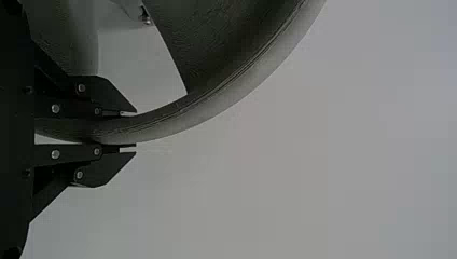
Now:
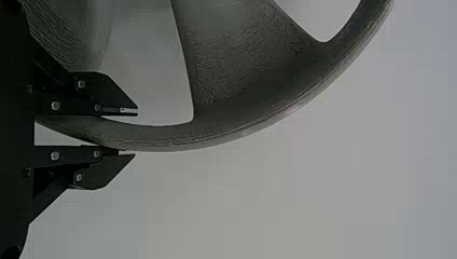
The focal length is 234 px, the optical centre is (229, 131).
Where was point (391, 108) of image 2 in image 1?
[306, 133]
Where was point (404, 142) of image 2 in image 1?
[319, 162]
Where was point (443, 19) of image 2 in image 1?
[336, 64]
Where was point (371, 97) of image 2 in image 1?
[288, 125]
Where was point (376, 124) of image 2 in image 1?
[295, 147]
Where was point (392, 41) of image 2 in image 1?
[301, 79]
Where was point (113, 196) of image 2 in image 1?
[48, 230]
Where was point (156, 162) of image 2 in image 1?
[96, 191]
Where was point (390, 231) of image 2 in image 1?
[316, 243]
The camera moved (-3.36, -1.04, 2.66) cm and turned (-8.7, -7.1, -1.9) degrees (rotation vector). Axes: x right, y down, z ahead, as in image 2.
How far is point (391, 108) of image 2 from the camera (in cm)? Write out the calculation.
Same point in image 1: (306, 133)
Lens distortion: small
With the camera's turn undone = (306, 133) rotated by (8.7, 7.1, 1.9) degrees = (341, 100)
Disparity in x = 341 - 391 = -50 px
Pixels from centre = 341 - 229 = 112 px
Depth = (focal length * move right - pixels from centre * move ahead) / disparity = (234 * (-3.36) - 112 * 2.66) / (-50) = (-786.24 - 297.92) / (-50) = -1084.16 / (-50) = 21.7 cm
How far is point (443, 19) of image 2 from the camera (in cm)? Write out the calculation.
Same point in image 1: (336, 64)
Lens distortion: small
With the camera's turn undone = (336, 64) rotated by (8.7, 7.1, 1.9) degrees = (384, 22)
Disparity in x = 384 - 443 = -59 px
Pixels from centre = 384 - 229 = 155 px
Depth = (focal length * move right - pixels from centre * move ahead) / disparity = (234 * (-3.36) - 155 * 2.66) / (-59) = (-786.24 - 412.3) / (-59) = -1198.54 / (-59) = 20.3 cm
